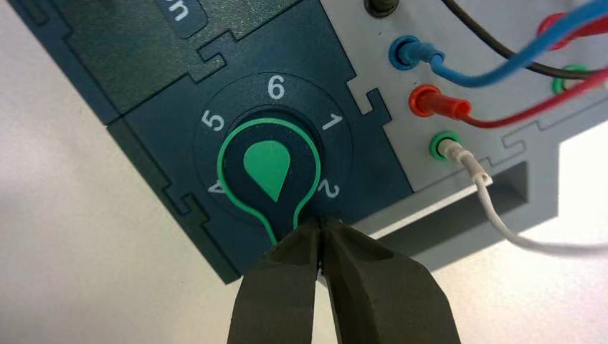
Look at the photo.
Planning a pinch grasp on the knob at (269, 173): how wide is it? Measure in inches. Answer: 1.6 inches
What's the camera's distance to the knob at (269, 173)? Measure in inches. Answer: 4.8 inches
